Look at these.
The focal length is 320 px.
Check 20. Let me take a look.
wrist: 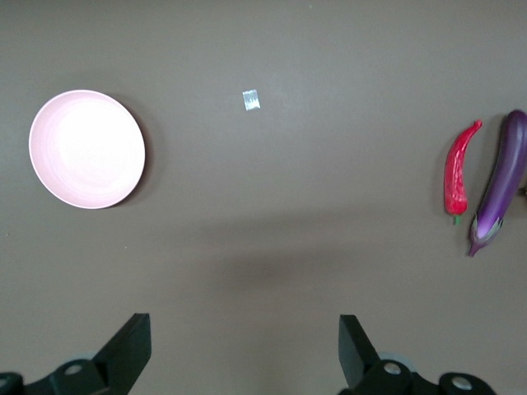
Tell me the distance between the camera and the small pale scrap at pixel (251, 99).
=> 0.534 meters
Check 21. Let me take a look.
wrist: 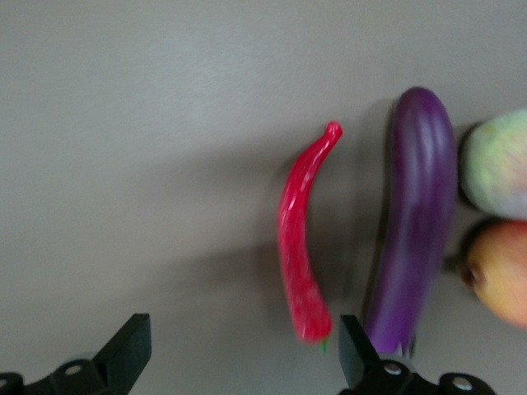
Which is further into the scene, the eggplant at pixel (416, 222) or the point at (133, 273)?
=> the point at (133, 273)
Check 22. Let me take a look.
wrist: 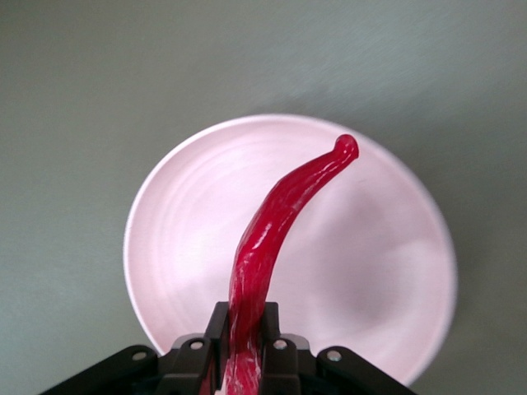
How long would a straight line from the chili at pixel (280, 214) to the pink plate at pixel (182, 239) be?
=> 0.100 meters
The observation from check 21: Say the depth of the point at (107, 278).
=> 0.241 meters
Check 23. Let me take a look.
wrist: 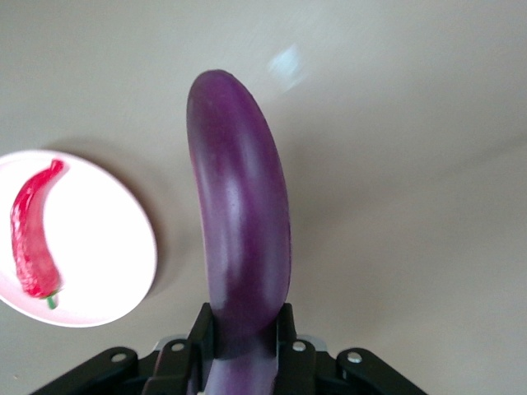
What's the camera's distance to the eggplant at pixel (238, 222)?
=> 0.131 meters
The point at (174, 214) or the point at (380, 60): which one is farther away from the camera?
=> the point at (174, 214)
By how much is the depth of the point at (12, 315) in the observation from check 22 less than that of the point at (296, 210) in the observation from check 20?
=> 0.283 meters
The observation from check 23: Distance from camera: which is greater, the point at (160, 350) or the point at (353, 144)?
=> the point at (353, 144)
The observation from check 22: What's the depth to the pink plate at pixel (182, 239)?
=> 0.213 meters
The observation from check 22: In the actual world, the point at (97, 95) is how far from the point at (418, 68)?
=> 0.196 meters
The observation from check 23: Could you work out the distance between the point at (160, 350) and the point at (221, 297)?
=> 0.032 meters
